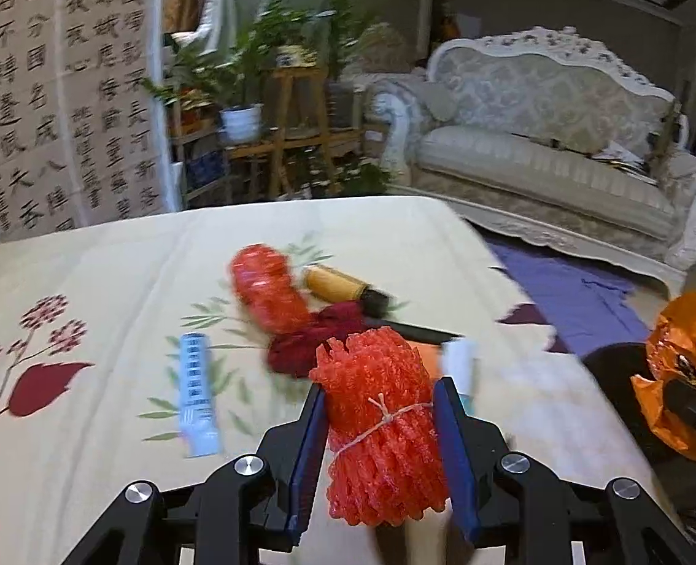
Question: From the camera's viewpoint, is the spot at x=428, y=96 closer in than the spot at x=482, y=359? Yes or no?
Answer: no

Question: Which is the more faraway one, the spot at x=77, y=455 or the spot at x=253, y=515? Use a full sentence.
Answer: Measured from the camera, the farther of the spot at x=77, y=455 and the spot at x=253, y=515 is the spot at x=77, y=455.

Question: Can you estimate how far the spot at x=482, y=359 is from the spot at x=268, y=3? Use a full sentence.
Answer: A straight line from the spot at x=268, y=3 to the spot at x=482, y=359 would be 1517 millimeters long.

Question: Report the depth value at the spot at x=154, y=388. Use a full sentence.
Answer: The spot at x=154, y=388 has a depth from the camera of 217 millimeters.

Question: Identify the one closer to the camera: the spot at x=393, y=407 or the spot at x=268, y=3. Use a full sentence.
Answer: Between the spot at x=393, y=407 and the spot at x=268, y=3, the lens is nearest to the spot at x=393, y=407.

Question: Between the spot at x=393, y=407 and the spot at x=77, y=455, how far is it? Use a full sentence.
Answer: The spot at x=77, y=455 and the spot at x=393, y=407 are 198 millimeters apart.

